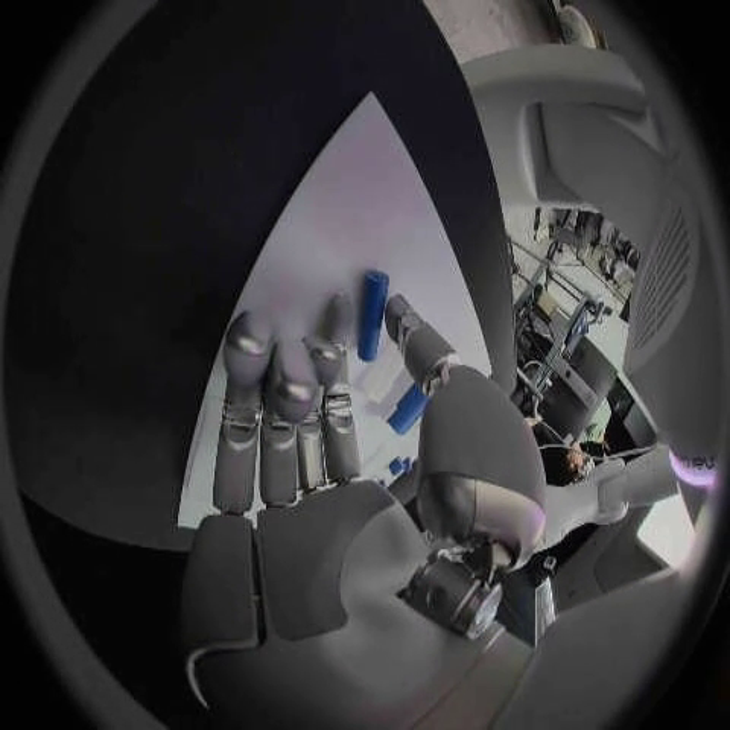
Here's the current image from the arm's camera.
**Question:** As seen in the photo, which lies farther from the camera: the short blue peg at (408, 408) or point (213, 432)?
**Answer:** the short blue peg at (408, 408)

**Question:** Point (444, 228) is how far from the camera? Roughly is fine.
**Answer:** 13cm

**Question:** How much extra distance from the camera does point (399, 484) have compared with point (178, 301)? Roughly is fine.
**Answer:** 39cm

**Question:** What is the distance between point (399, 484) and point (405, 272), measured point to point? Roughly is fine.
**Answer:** 45cm

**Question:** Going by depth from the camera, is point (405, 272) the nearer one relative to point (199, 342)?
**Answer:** no

